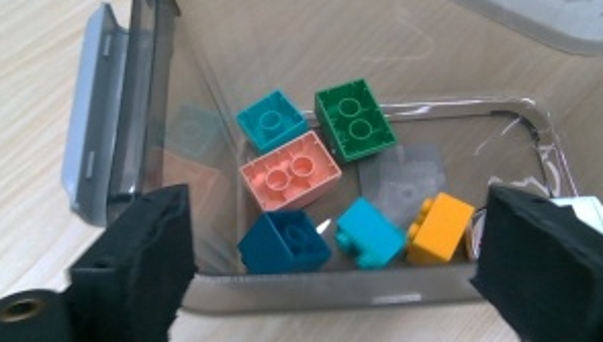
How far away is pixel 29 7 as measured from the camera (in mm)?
353

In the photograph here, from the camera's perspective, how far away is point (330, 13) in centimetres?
33.4

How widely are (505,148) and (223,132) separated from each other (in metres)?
0.172

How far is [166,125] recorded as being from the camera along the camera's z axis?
16.2 cm

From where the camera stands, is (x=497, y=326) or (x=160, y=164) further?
(x=497, y=326)

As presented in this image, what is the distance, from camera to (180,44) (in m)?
0.188

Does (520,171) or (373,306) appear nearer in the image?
(373,306)

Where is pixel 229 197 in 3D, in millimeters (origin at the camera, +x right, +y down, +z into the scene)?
(-40, 15, 248)

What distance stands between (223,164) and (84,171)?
9.8cm

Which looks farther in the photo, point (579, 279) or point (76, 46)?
point (76, 46)

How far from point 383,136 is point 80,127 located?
160 millimetres

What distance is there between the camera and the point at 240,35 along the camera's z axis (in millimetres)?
329

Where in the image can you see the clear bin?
(152,70)

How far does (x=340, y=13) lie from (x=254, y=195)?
167 millimetres

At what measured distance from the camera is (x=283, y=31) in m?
0.328

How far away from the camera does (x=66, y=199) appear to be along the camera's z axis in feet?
0.903

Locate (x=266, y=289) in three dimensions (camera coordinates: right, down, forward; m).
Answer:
(-0.009, 0.032, 0.118)

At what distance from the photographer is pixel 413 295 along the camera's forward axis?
115mm
